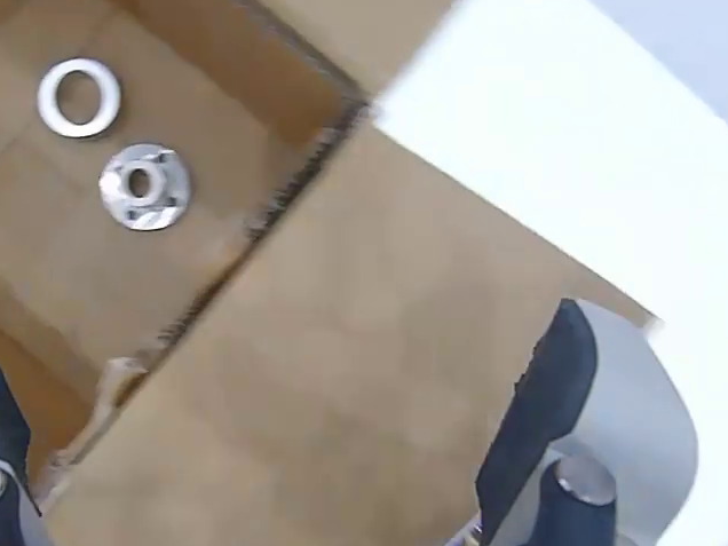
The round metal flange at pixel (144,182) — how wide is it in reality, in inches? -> approx. 2.2 in
